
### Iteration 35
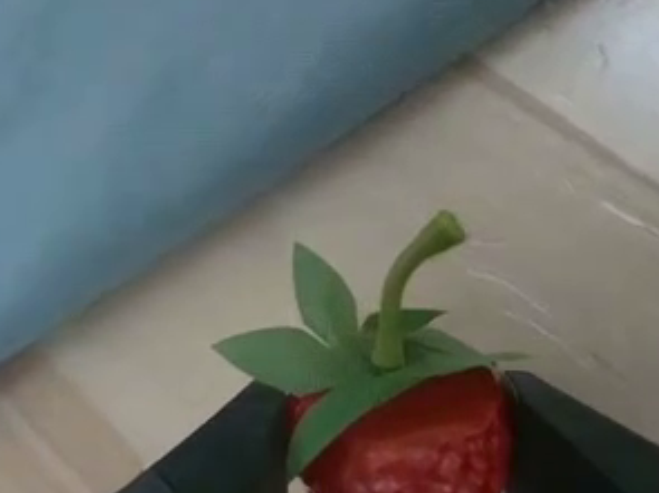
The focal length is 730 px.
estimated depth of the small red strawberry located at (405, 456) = 3 inches
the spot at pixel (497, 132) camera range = 5 inches
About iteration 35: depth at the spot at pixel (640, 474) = 3 inches
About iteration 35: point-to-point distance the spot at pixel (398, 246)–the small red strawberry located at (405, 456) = 2 inches

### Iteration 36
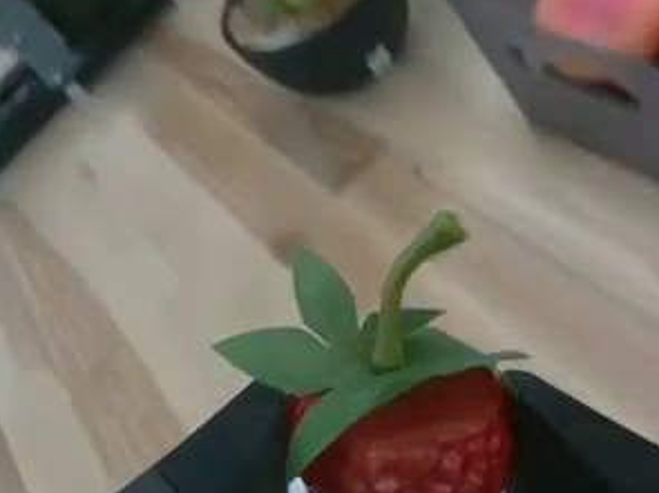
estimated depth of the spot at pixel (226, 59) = 19 inches
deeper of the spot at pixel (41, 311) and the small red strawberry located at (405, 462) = The spot at pixel (41, 311)

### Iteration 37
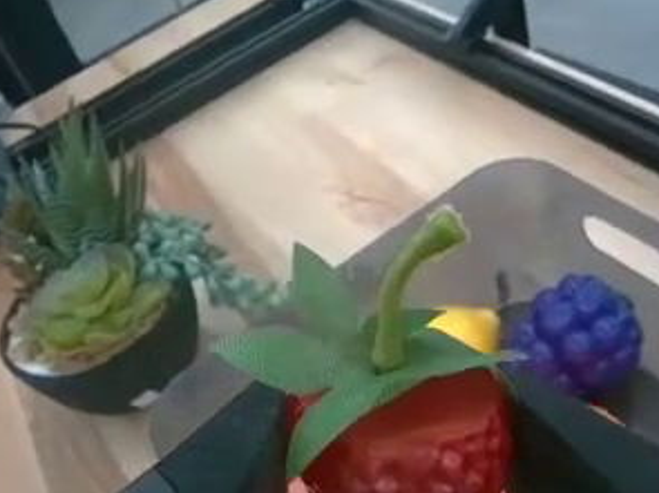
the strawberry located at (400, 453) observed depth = 3 inches

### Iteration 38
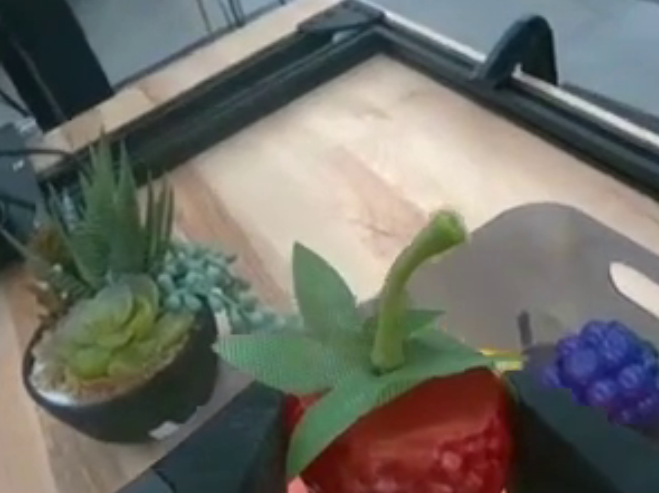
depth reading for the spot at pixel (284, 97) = 24 inches
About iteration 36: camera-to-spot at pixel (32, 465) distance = 15 inches
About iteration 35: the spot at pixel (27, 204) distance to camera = 5 inches
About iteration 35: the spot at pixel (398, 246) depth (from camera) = 5 inches
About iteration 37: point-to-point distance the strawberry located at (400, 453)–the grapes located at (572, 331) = 9 inches
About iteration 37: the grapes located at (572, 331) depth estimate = 11 inches
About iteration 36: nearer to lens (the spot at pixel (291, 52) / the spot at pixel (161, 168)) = The spot at pixel (291, 52)
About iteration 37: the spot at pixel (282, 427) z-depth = 3 inches
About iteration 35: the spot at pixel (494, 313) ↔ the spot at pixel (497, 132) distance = 1 inch
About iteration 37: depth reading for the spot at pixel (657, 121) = 16 inches
